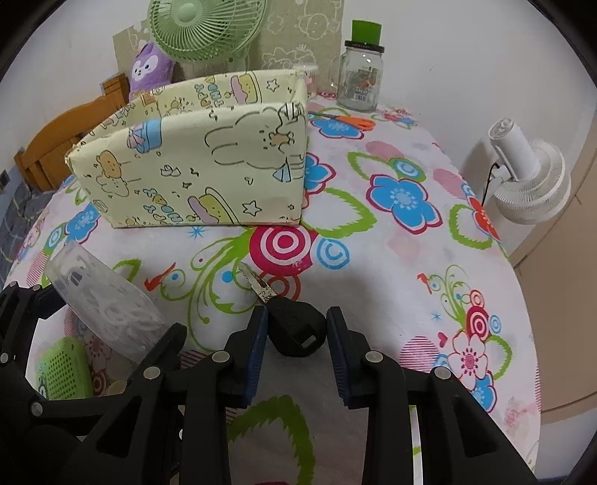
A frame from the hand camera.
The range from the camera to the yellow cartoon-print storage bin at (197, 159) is 12.3 centimetres.
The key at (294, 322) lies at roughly 11.6 centimetres from the camera.
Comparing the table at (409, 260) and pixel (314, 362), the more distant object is the table at (409, 260).
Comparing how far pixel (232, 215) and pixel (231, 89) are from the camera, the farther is pixel (231, 89).
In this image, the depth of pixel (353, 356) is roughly 7.6 centimetres.
